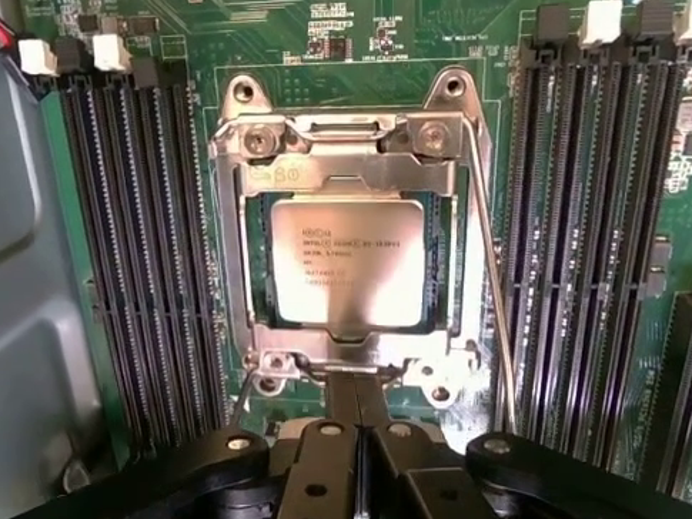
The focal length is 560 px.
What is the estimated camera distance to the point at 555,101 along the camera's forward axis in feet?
0.47

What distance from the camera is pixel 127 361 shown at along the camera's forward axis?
188mm

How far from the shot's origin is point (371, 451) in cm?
11.8

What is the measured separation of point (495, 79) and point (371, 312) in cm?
7.2

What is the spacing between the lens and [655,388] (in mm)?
175

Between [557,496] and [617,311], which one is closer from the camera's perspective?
[557,496]

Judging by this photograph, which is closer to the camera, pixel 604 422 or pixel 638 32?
pixel 638 32

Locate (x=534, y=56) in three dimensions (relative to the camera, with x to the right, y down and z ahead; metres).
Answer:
(0.043, -0.046, 0.129)

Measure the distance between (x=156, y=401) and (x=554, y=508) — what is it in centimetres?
14.1

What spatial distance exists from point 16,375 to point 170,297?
0.05m

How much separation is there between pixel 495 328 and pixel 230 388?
89 mm

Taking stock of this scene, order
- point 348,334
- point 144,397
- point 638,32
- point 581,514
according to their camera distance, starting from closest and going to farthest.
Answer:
point 581,514 → point 638,32 → point 348,334 → point 144,397

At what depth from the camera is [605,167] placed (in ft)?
0.49

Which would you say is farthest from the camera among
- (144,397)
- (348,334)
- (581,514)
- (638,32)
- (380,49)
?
(144,397)

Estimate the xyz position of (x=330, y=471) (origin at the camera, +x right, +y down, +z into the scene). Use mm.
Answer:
(-3, 36, 96)

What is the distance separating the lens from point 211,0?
0.471 feet

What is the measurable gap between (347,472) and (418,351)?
0.08m

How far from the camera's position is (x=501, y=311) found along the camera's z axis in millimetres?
167

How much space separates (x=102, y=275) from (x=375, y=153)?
97 mm

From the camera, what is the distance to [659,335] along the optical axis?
16.9 centimetres

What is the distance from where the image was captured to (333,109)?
0.15 meters

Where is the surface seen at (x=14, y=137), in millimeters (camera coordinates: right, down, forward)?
(-94, -35, 152)

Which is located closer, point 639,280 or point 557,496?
point 557,496
